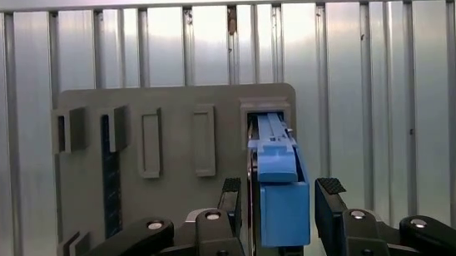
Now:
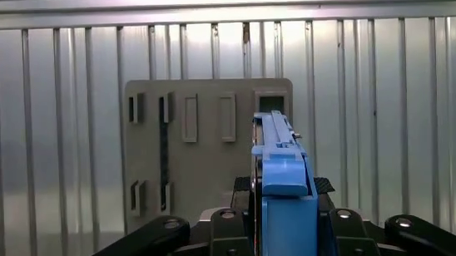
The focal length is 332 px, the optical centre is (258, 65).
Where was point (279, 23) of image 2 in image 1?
[278, 7]
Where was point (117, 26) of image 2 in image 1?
[50, 11]
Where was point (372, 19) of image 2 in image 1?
[409, 1]
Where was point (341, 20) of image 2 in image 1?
[365, 2]
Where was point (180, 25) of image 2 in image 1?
[139, 9]
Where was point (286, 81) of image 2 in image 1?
[287, 87]
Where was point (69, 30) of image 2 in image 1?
out of view
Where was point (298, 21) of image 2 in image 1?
[305, 3]
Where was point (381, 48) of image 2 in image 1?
[422, 42]
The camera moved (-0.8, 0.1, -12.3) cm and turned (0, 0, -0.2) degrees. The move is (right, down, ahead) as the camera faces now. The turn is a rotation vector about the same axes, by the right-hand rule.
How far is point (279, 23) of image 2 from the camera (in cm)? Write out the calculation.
Same point in image 1: (278, 7)
Lens distortion: small
With the camera's turn undone = (278, 7) rotated by (0, 0, 0.2) degrees = (278, 7)
Parallax in y = 7 - 23 = -16 px
Pixels from centre = 7 - 65 = -58 px
Depth = (focal length * move down - pixels from centre * move ahead) / parallax = (332 * 0.1 - (-58) * (-12.3)) / (-16) = (33.2 - 713.4) / (-16) = -680.2 / (-16) = 42.5 cm
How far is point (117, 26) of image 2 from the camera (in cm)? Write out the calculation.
Same point in image 1: (50, 11)
Lens distortion: small
With the camera's turn undone = (50, 11) rotated by (0, 0, 0.2) degrees = (50, 10)
Parallax in x = 50 - 117 = -67 px
Pixels from centre = 50 - 258 = -208 px
Depth = (focal length * move right - pixels from centre * move ahead) / parallax = (332 * (-0.8) - (-208) * (-12.3)) / (-67) = (-265.6 - 2558.4) / (-67) = -2824 / (-67) = 42.1 cm
